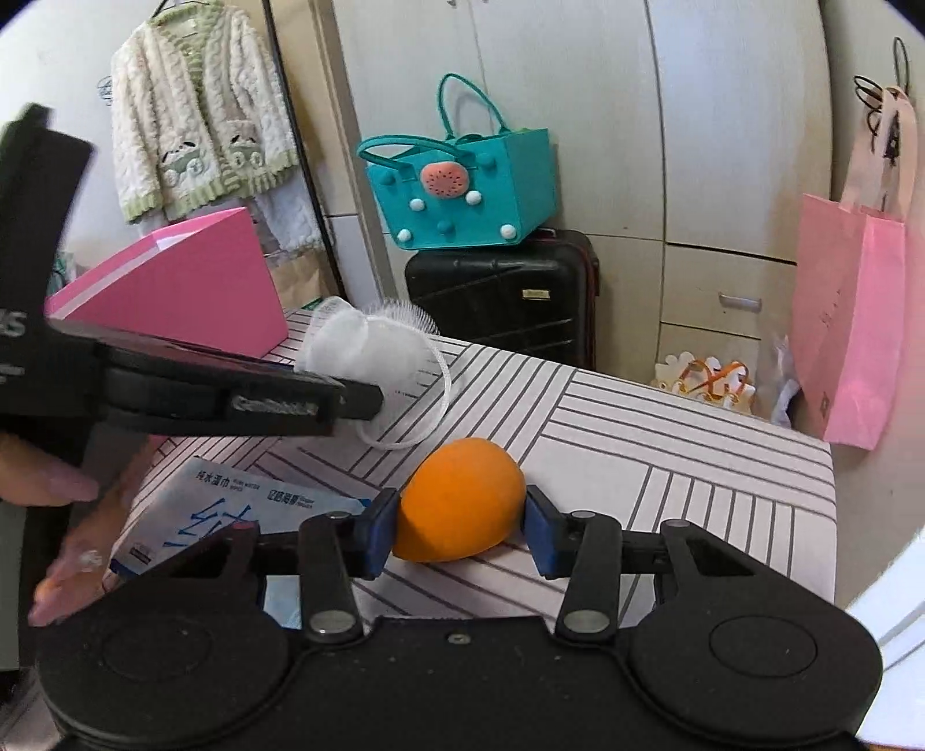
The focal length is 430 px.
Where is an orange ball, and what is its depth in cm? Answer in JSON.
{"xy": [463, 499], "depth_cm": 12.7}
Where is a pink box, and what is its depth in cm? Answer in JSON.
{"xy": [197, 282], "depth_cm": 23.7}
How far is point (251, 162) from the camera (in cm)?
96.9
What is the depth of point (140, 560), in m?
0.144
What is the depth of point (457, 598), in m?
0.142
